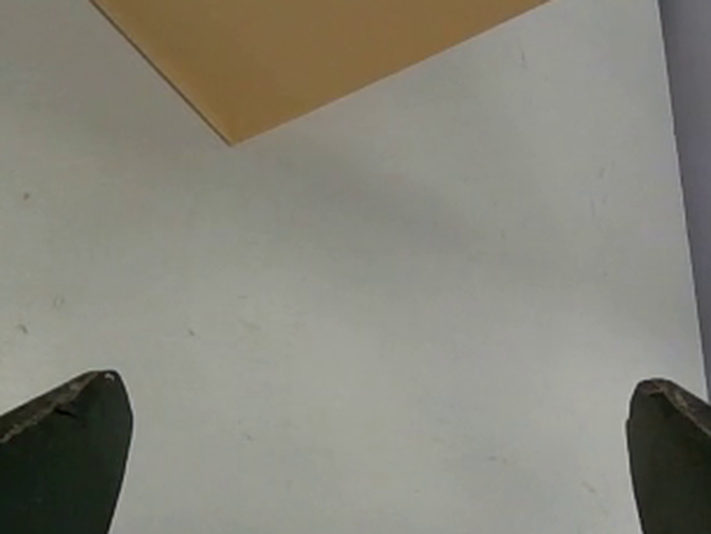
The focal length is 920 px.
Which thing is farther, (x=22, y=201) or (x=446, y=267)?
(x=446, y=267)

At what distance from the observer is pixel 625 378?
0.723 meters

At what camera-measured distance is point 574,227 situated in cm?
71.2

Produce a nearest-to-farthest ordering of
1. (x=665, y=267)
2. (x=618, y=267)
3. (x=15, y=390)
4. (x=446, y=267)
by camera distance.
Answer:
1. (x=15, y=390)
2. (x=446, y=267)
3. (x=618, y=267)
4. (x=665, y=267)

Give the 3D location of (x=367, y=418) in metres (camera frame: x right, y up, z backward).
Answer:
(0.007, -0.083, -0.498)

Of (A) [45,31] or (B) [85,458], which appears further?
(A) [45,31]

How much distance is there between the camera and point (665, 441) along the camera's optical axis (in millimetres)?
124

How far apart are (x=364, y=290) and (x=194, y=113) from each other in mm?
137

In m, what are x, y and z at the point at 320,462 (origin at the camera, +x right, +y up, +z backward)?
(-0.017, -0.100, -0.467)

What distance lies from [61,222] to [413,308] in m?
0.226

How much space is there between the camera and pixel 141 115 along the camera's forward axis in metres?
0.434

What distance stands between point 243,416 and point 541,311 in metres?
0.286

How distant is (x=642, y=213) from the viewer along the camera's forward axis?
0.812 metres

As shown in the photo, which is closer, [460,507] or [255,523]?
[255,523]

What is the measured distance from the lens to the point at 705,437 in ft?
0.361

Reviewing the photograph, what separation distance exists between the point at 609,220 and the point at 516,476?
0.271 meters

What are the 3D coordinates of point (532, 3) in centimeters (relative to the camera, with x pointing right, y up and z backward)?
(6.7, 10.0, -34.6)

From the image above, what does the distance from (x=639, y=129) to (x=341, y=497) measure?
20.67 inches

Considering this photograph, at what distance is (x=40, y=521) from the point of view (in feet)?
0.388

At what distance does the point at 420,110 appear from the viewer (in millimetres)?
598

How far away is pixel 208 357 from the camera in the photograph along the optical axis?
17.00 inches

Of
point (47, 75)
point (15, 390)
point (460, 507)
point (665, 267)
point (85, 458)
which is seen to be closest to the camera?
point (85, 458)

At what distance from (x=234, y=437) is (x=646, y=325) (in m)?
0.459
